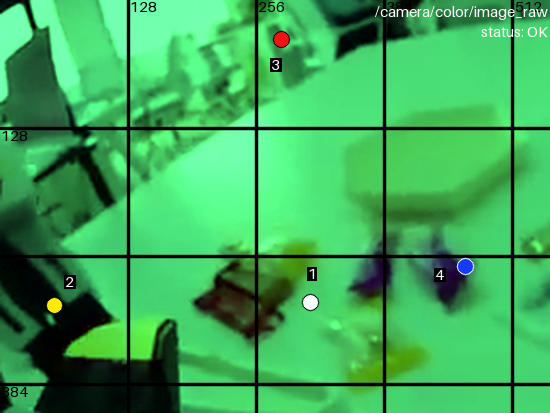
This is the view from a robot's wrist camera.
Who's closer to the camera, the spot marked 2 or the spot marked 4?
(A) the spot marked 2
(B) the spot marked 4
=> (A) the spot marked 2
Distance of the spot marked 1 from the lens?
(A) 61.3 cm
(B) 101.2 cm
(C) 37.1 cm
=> (C) 37.1 cm
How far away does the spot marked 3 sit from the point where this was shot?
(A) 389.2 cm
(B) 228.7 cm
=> (A) 389.2 cm
